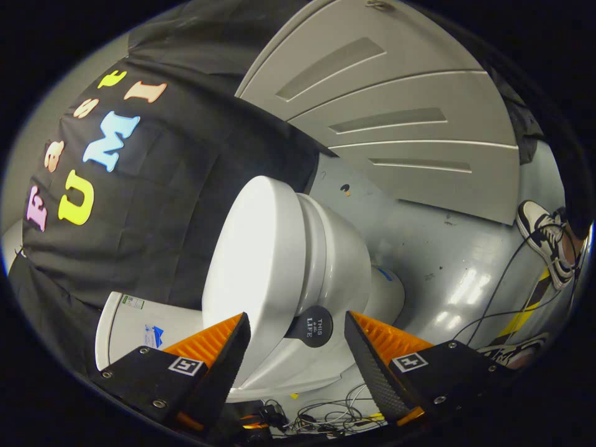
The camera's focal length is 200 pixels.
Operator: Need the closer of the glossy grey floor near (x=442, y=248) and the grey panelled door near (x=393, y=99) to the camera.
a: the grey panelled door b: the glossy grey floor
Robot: a
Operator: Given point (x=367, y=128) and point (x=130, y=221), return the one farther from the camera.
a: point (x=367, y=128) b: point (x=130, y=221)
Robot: b
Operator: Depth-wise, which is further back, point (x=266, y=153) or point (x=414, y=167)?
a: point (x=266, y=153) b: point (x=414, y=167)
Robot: a
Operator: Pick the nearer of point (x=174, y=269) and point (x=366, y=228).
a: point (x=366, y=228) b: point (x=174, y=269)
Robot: a
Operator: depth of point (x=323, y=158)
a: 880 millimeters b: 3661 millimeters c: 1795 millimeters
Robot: a
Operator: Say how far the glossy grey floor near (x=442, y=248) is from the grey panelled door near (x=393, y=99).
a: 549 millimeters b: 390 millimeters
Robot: b
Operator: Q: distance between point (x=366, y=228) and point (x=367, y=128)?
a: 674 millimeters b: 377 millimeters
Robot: b
